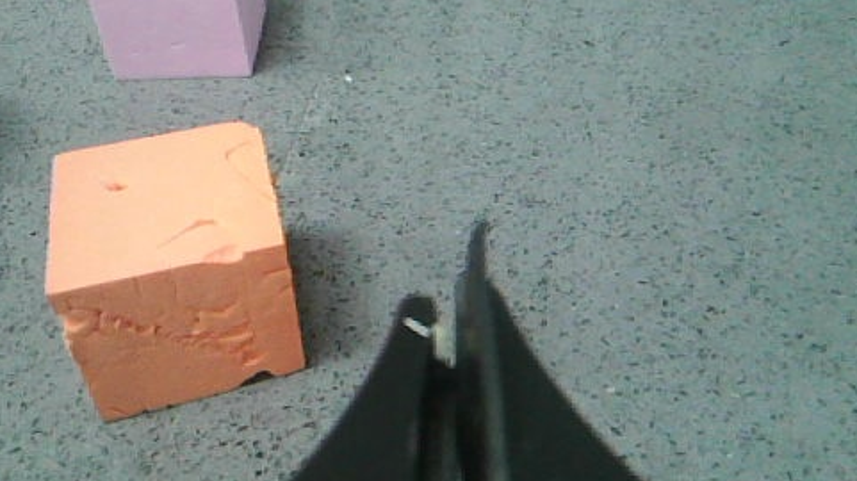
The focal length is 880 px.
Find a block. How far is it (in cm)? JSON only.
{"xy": [170, 293], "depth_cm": 24.4}
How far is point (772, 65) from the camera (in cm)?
41.1
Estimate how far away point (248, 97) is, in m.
0.396
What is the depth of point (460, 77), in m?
0.405
